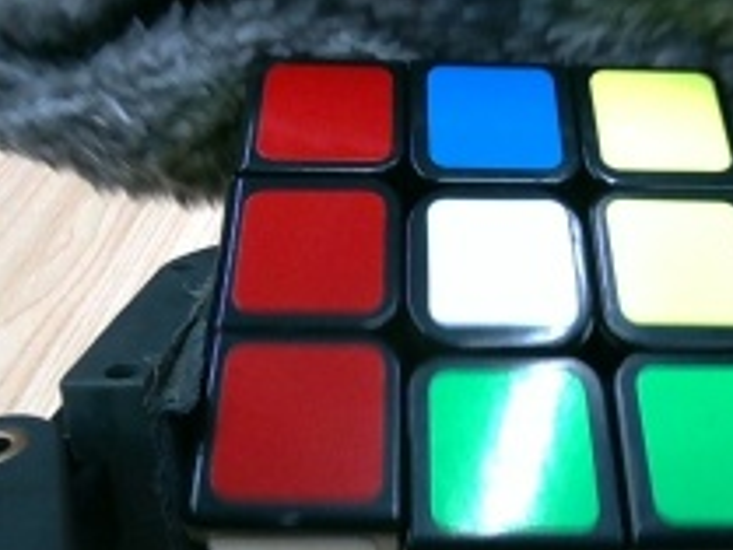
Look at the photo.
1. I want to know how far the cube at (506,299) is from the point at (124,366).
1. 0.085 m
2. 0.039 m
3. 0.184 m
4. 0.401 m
2
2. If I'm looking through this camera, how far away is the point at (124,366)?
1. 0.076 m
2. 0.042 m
1
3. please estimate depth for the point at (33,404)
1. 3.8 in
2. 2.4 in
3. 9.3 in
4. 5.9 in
3
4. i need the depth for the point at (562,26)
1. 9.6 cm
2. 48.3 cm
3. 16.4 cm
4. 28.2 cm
1
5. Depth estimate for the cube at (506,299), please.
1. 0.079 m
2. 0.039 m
1
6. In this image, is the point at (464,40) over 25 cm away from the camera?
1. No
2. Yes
1
